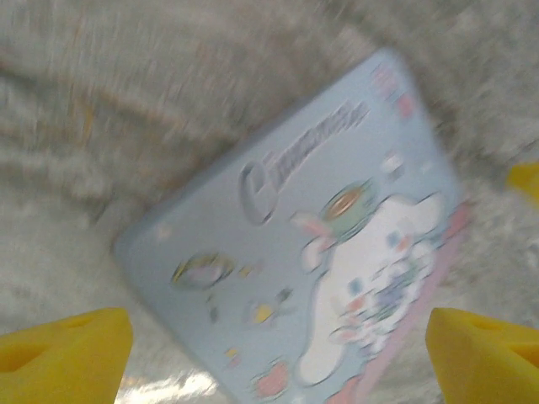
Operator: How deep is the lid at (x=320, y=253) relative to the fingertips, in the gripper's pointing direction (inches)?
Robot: 2.2 inches.
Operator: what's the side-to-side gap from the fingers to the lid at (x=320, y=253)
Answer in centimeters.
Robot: 1.9 centimeters to the right.
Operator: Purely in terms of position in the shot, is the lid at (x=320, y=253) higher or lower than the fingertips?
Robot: Higher.
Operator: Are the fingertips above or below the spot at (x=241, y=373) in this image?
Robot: Above.
